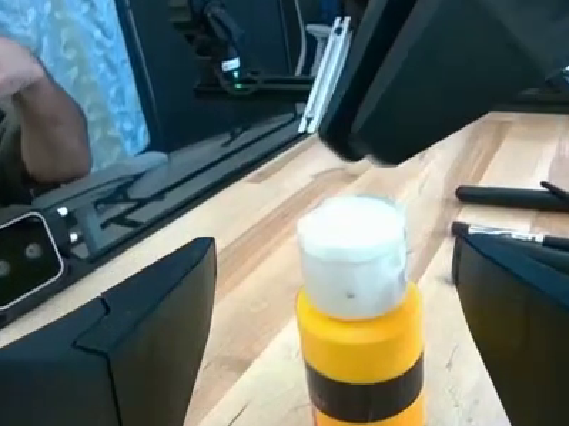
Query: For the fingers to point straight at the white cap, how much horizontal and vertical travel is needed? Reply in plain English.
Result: You point straight at the white cap after moving 0.1 cm right and 0.8 cm up.
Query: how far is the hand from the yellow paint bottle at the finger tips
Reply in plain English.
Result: Measured from the fingertips, the yellow paint bottle is 0.9 cm away.
